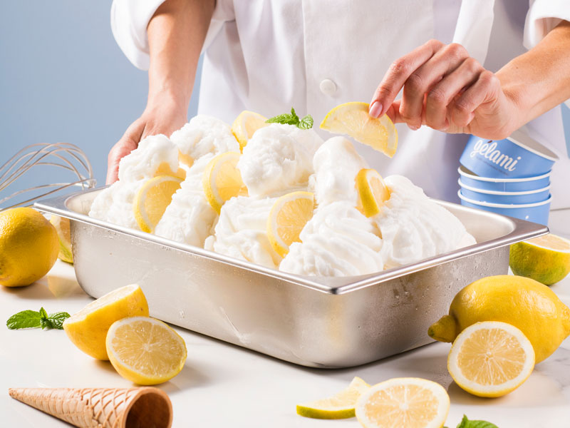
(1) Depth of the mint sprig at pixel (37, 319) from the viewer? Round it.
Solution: About 34 inches.
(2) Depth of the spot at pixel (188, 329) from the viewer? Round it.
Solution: About 33 inches.
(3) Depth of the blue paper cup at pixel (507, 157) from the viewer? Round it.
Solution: About 41 inches.
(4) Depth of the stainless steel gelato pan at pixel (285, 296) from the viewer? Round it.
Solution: About 30 inches.
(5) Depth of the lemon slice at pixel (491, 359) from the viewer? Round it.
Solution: About 29 inches.
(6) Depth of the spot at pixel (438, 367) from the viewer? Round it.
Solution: About 31 inches.
